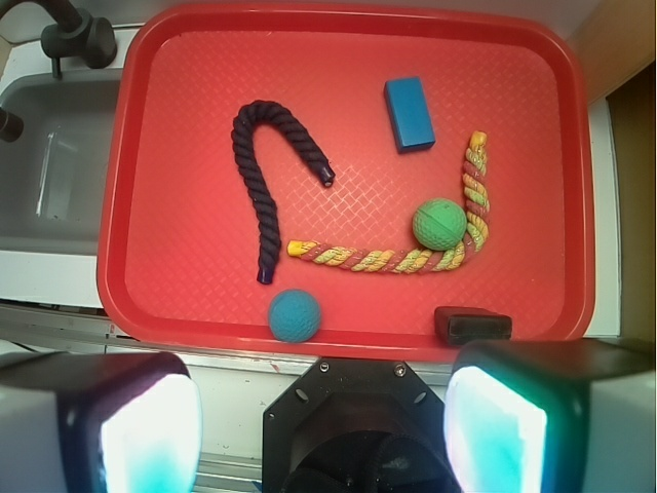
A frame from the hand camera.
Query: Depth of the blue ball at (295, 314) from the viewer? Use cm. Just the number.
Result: 25.5
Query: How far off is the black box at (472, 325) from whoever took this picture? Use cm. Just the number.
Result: 24.0
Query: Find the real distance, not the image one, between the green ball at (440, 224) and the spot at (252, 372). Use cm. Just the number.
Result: 19.4
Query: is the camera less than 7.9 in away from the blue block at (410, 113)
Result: No.
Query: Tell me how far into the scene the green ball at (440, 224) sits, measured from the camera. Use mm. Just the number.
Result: 252
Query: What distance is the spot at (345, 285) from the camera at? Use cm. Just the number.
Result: 28.6
